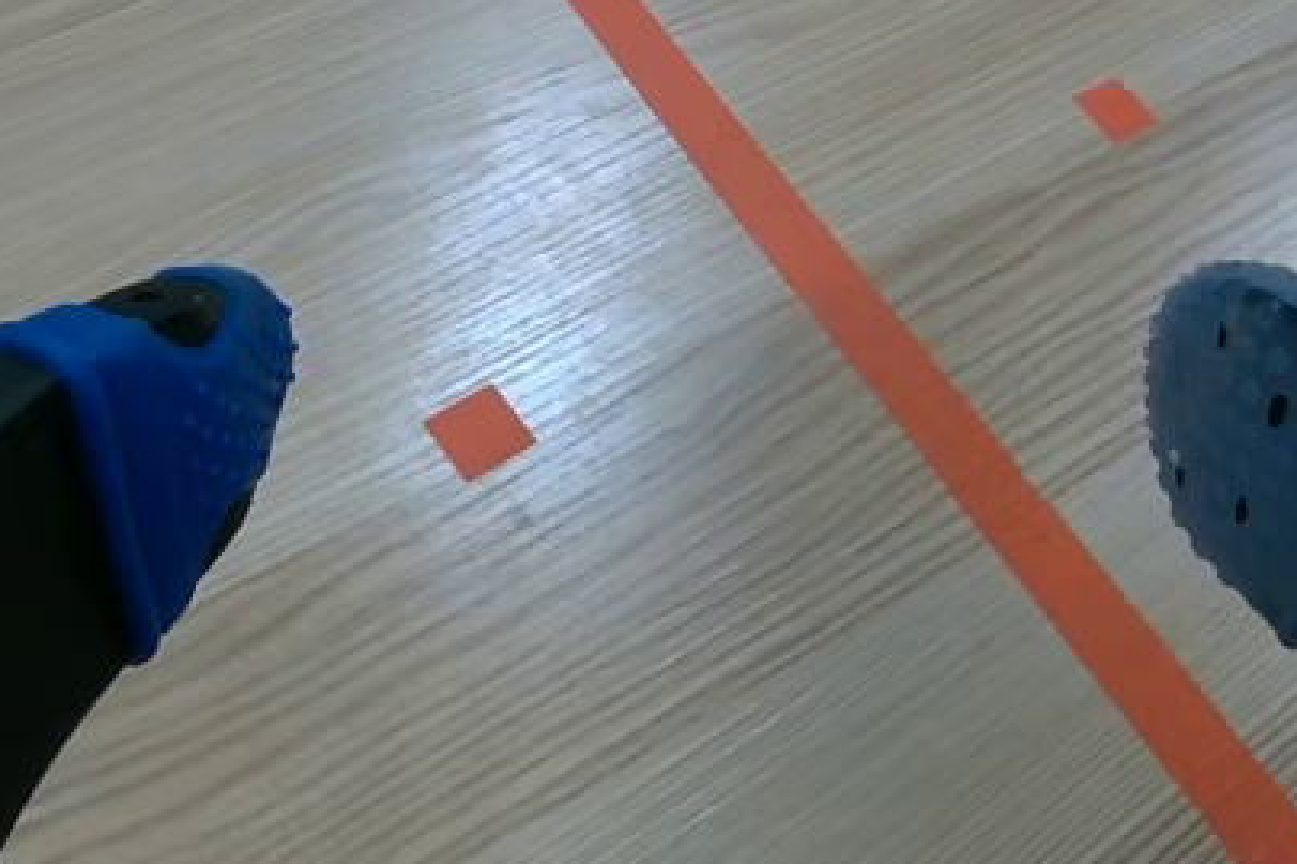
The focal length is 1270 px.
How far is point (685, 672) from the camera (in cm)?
28.0
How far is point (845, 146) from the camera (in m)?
0.364
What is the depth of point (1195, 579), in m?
0.300
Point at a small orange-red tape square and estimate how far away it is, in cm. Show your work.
Location: (476, 425)
Opposite edges: (444, 455), (513, 409)
Apparent span = √((513 - 444)² + (455 - 409)²) = 83 px
Physical span ≈ 2.0 cm
Distance from the camera = focal length · physical span / apparent span = 1270 · 2.0 / 83 = 30.6 cm
